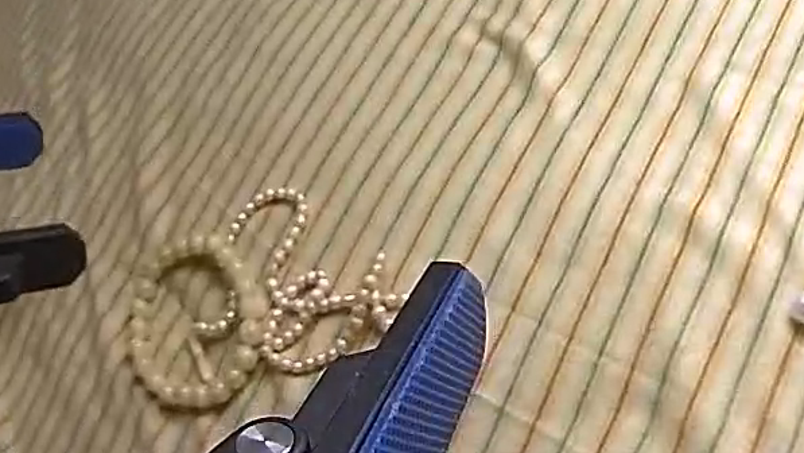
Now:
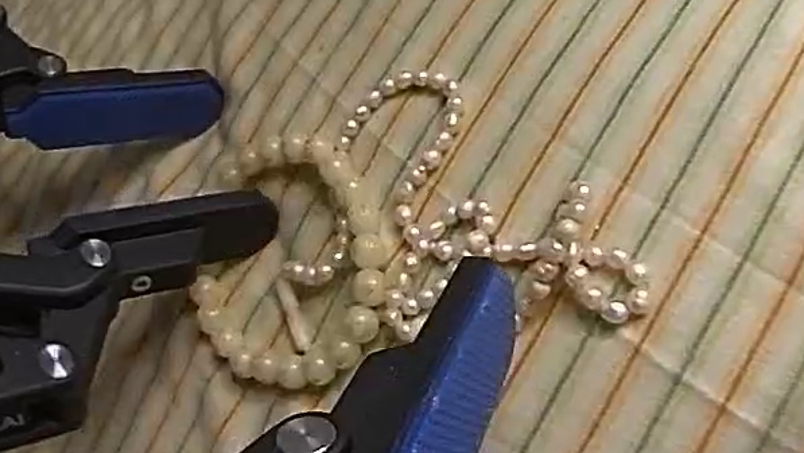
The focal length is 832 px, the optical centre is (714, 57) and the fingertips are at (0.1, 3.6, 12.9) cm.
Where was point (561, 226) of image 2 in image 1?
[367, 280]
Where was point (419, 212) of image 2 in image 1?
[281, 281]
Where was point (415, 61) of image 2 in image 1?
[276, 181]
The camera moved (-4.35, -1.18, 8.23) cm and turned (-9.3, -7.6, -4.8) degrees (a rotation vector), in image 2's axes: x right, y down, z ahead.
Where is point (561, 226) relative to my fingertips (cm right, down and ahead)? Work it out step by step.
In image 1: (367, 280)
Lens distortion: too large to triangulate
Estimated depth ~ 15.6 cm
Right of the camera ~ -3.0 cm
Down from the camera ~ 3.3 cm
Offset = (right, down, depth) - fingertips = (-3.0, 3.3, 15.6) - (0.1, 3.6, 12.9) = (-3.1, -0.3, 2.7) cm
Between the fingers? no
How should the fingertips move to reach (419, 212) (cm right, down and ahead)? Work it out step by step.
In image 1: (281, 281)
Lens distortion: too large to triangulate
Estimated depth ~ 16.4 cm
Right of the camera ~ -6.2 cm
Down from the camera ~ 3.2 cm
Offset = (right, down, depth) - fingertips = (-6.2, 3.2, 16.4) - (0.1, 3.6, 12.9) = (-6.3, -0.4, 3.5) cm
Between the fingers? no
